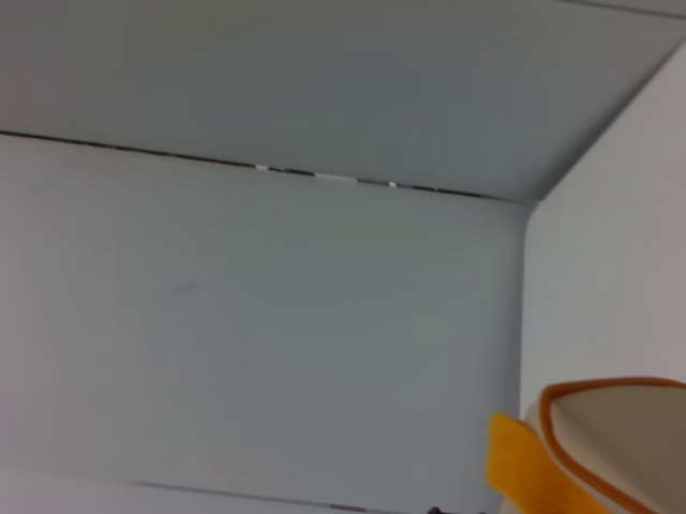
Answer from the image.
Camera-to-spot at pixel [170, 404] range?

The camera is separated from the spot at pixel [170, 404] by 812 millimetres.

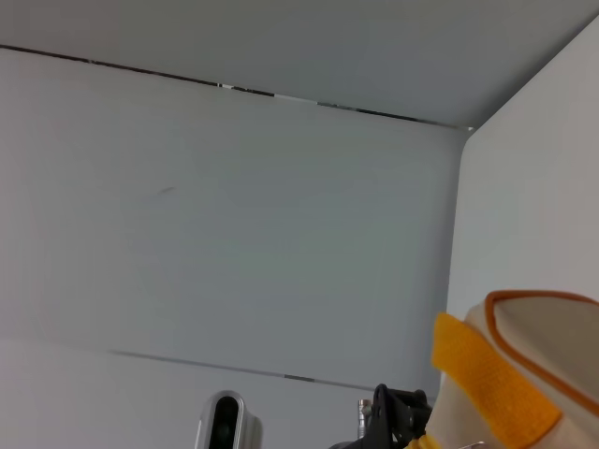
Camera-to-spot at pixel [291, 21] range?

The camera is separated from the spot at pixel [291, 21] by 677 millimetres.

